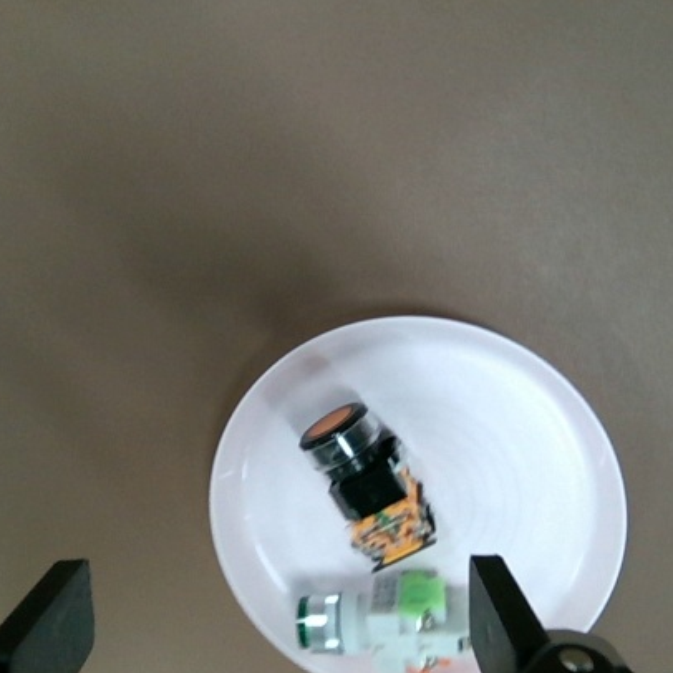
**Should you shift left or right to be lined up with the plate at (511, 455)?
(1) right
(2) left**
(1) right

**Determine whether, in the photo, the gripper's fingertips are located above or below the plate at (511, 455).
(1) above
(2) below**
(2) below

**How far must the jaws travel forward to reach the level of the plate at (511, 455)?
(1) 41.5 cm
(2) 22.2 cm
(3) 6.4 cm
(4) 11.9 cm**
(4) 11.9 cm

